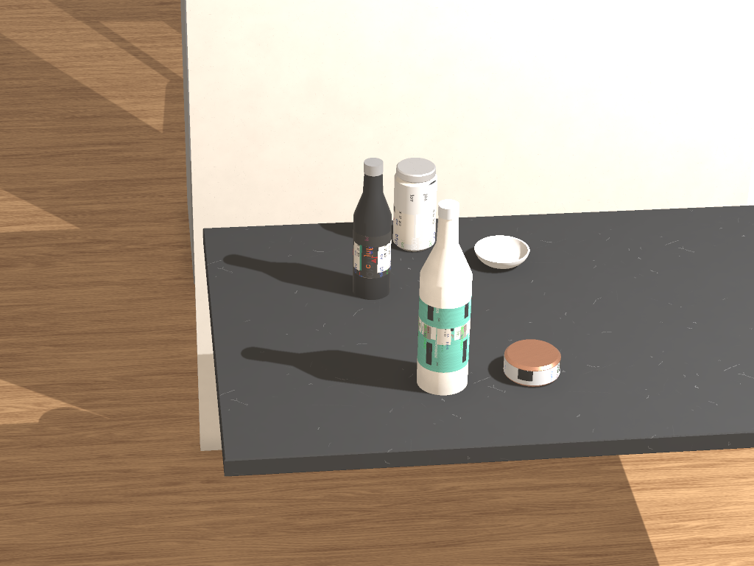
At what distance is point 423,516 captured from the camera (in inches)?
151.79

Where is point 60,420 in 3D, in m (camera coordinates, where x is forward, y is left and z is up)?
(4.103, 0.620, -0.269)

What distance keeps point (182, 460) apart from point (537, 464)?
0.68m

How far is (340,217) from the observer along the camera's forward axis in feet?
12.45

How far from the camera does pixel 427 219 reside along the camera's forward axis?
342.8 centimetres

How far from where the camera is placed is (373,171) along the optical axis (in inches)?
126.90

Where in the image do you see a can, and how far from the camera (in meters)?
(531, 362), 3.111 meters

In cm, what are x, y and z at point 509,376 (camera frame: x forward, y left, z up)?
(312.5, -19.9, -13.9)

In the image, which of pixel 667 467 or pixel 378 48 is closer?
pixel 378 48

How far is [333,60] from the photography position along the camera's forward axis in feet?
11.92

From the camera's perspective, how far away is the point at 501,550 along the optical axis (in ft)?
12.38

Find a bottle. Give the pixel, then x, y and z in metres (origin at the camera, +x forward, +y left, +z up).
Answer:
(372, 236), at (3.266, 0.007, 0.072)

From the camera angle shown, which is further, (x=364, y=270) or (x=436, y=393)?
(x=364, y=270)

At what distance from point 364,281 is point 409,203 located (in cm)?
17.6

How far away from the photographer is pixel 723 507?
12.783ft

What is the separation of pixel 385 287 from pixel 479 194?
0.54 metres

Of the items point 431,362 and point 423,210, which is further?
point 423,210

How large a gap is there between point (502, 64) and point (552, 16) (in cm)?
12.2

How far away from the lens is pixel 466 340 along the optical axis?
10.063 feet
